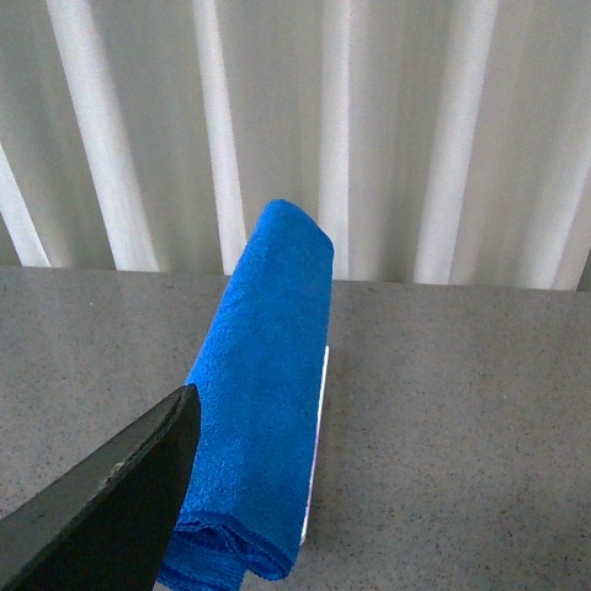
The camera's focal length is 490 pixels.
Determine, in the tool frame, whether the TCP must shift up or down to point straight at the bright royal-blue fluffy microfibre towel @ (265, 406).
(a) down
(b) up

a

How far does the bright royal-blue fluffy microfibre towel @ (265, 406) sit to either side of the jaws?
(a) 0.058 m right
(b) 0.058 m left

b

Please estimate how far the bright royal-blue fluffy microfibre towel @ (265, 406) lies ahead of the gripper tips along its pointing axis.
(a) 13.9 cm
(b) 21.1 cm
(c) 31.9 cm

a

